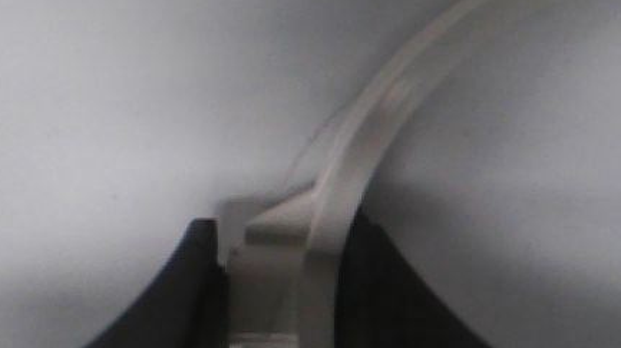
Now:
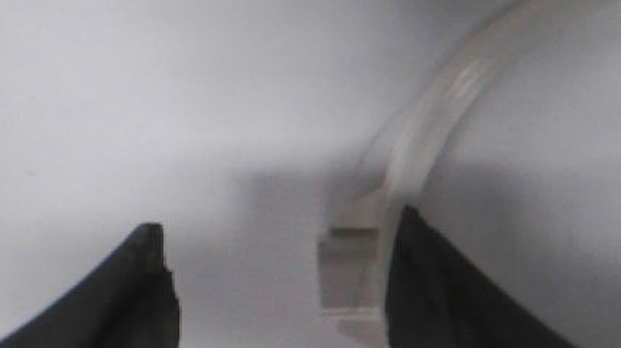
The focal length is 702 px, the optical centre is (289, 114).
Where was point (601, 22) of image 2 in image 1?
[572, 6]
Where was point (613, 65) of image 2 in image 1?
[583, 55]
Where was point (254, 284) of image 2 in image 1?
hidden
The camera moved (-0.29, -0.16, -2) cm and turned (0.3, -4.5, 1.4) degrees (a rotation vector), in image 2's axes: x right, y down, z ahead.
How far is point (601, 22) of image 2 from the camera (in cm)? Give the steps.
In image 1: (572, 6)
Lens distortion: small
Without the rotation = (572, 6) rotated by (-0.3, 4.5, -1.4) degrees = (635, -2)
Parallax in x = 635 - 601 = 34 px
Pixels from centre = 635 - 289 = 346 px
Depth = (focal length * move right - pixels from centre * move ahead) / parallax = (702 * (-0.29) - 346 * (-2)) / 34 = (-203.58 - (-692)) / 34 = 488.42 / 34 = 14.4 cm
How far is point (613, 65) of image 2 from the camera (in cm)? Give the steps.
In image 1: (583, 55)
Lens distortion: small
Without the rotation = (583, 55) rotated by (-0.3, 4.5, -1.4) degrees = (648, 48)
Parallax in x = 648 - 613 = 35 px
Pixels from centre = 648 - 289 = 359 px
Depth = (focal length * move right - pixels from centre * move ahead) / parallax = (702 * (-0.29) - 359 * (-2)) / 35 = (-203.58 - (-718)) / 35 = 514.42 / 35 = 14.7 cm
